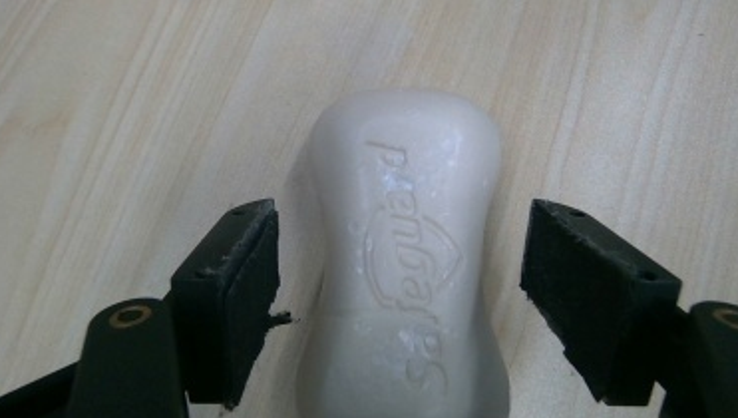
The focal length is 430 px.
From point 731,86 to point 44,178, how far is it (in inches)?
8.80

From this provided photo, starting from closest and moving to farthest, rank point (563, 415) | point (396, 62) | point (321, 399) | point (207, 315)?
point (207, 315)
point (321, 399)
point (563, 415)
point (396, 62)

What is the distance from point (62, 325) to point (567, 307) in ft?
0.46

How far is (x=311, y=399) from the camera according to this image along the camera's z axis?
99 millimetres

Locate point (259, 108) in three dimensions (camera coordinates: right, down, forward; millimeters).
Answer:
(-36, -33, 141)

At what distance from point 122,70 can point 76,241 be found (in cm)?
5.9

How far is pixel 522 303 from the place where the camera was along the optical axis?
0.13 m

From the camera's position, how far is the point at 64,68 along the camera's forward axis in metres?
0.15

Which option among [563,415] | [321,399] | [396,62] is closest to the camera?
[321,399]

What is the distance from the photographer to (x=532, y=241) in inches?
3.77

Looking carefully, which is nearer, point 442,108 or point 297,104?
point 442,108

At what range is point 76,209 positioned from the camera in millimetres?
137

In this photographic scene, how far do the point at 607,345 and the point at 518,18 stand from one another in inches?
4.43

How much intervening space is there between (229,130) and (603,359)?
120 millimetres

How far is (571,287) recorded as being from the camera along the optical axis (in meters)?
0.08

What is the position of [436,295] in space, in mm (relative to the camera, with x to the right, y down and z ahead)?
(15, 20, 99)

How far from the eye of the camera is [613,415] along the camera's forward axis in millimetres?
121

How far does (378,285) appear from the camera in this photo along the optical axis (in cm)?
9.9

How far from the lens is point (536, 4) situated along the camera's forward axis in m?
0.14

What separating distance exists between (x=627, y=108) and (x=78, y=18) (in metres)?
0.19

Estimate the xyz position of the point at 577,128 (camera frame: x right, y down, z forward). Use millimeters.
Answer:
(66, -25, 136)

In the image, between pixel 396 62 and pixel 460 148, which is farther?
pixel 396 62
